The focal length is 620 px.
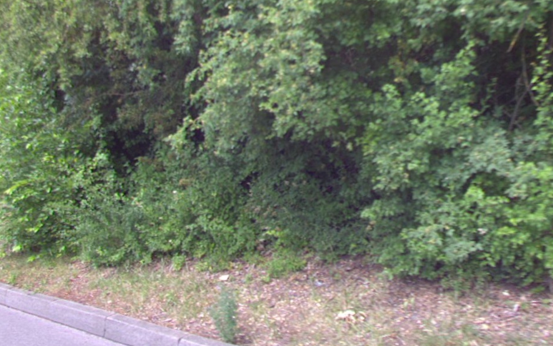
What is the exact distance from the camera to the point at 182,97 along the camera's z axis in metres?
7.20

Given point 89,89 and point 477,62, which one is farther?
point 89,89

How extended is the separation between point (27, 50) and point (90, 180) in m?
2.35

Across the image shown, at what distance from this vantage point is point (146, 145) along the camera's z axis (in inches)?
342

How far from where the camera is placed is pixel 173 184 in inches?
290

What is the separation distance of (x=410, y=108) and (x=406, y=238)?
101 centimetres

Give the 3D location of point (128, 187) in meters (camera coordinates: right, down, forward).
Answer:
(-1.72, 0.17, 7.26)

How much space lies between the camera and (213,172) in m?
6.42

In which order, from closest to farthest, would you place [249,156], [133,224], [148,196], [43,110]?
[249,156]
[133,224]
[148,196]
[43,110]

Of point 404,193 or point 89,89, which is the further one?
point 89,89

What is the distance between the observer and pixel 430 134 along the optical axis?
15.0ft

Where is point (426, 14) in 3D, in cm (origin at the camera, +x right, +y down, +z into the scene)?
(115, -118, 474)

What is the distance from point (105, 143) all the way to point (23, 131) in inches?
44.6

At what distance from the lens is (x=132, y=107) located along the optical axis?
709 centimetres

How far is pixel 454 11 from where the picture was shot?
4.42 m

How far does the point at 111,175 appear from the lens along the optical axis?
23.4 ft

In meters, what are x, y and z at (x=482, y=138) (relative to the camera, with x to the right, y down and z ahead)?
(1.44, -0.24, 4.30)

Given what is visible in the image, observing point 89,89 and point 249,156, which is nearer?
point 249,156

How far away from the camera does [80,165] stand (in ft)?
25.4

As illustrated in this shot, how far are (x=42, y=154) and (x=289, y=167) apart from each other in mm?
3444

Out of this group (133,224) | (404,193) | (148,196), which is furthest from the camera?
(148,196)

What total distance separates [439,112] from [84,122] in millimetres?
4507

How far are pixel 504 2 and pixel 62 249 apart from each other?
5.60 metres
